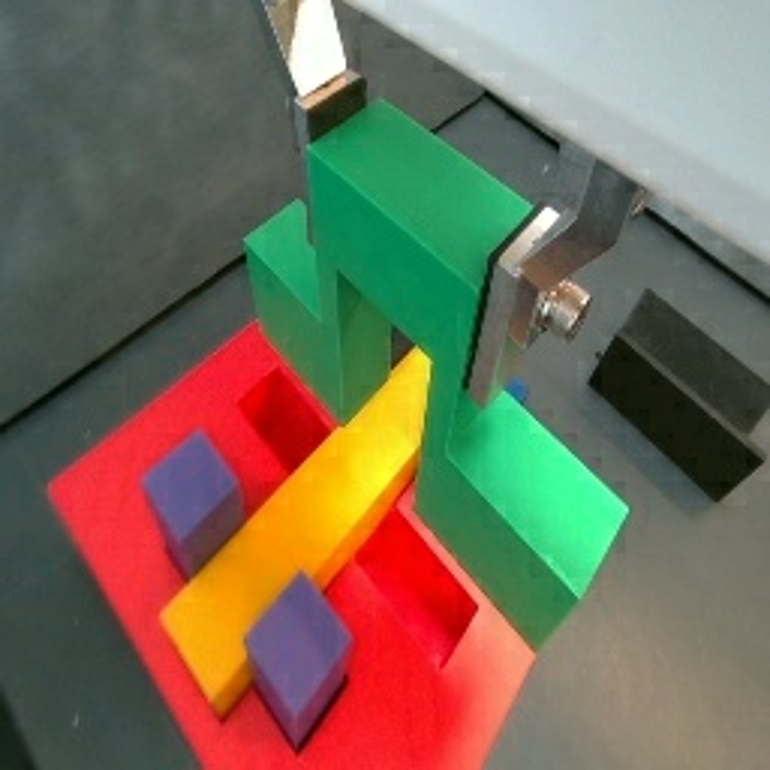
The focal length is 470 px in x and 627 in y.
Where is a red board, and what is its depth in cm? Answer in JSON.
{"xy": [398, 708], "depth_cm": 22.2}
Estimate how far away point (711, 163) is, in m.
0.057
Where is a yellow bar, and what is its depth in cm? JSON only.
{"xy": [329, 506], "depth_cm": 23.4}
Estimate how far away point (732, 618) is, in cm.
32.3
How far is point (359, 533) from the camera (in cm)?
24.9
